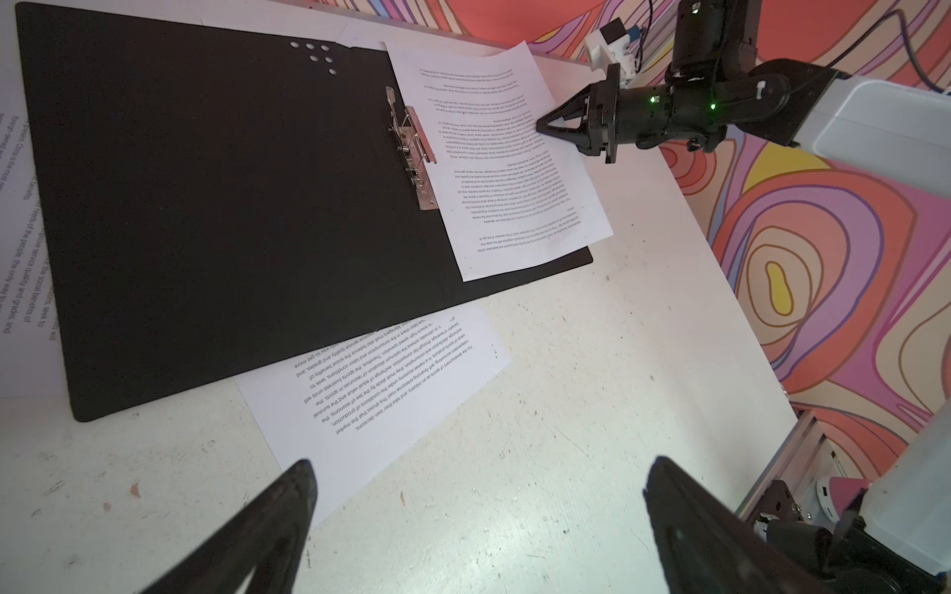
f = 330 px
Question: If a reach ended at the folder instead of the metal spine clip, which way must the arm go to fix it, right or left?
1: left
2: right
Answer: 2: right

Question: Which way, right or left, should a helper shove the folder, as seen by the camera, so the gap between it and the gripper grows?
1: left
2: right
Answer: 1: left

